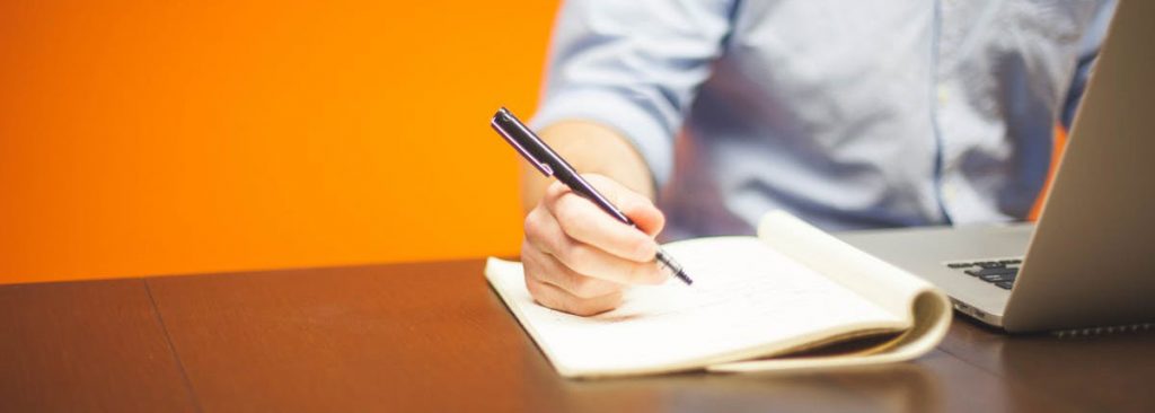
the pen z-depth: 837mm
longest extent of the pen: 140mm
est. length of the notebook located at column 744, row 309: 218mm
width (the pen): 10mm
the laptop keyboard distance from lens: 913mm
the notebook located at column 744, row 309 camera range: 826mm
